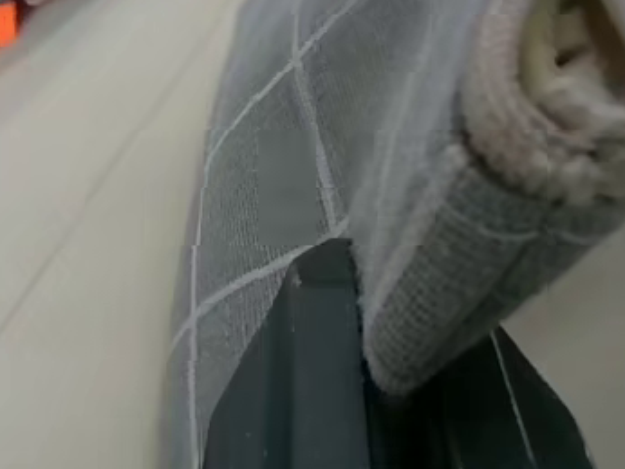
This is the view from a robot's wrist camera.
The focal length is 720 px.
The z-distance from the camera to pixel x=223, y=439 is 6.1 cm.
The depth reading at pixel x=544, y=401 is 6.5 cm.
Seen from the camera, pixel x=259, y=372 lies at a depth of 6.5 cm.
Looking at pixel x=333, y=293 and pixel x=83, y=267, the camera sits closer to pixel x=333, y=293.
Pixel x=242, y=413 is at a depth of 6.2 cm.
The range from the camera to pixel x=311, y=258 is 8.1 cm.
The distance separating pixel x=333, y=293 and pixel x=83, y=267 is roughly 21.0 cm.
